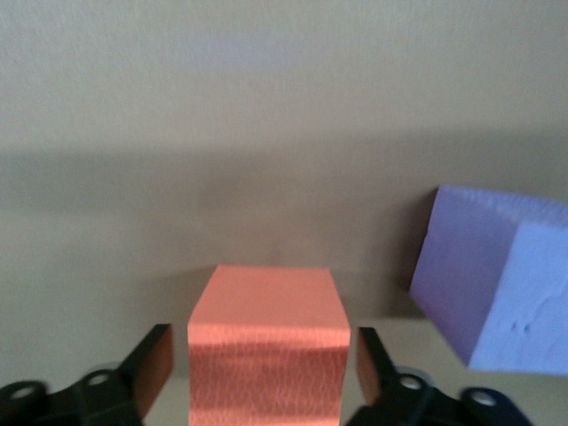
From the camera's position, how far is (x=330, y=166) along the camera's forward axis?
0.161 metres

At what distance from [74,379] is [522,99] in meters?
0.281

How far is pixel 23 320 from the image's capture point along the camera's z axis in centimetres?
18.8

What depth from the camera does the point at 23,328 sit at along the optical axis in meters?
0.190

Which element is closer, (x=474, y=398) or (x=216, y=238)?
(x=474, y=398)

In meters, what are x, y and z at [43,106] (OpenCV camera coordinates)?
(-0.106, -0.048, 0.148)

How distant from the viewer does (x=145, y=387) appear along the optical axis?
123 mm

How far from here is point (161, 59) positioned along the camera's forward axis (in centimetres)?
14.3

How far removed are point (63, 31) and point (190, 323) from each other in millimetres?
127

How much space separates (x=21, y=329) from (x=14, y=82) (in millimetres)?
133

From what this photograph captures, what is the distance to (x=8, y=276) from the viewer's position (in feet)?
0.585

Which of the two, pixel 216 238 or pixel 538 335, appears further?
pixel 216 238

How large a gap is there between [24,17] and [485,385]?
306mm

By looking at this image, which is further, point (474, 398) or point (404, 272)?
point (404, 272)

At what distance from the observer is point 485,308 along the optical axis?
0.416 ft

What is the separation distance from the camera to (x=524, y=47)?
0.476 feet

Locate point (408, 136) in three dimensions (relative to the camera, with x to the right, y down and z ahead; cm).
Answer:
(5.6, -3.7, 15.7)
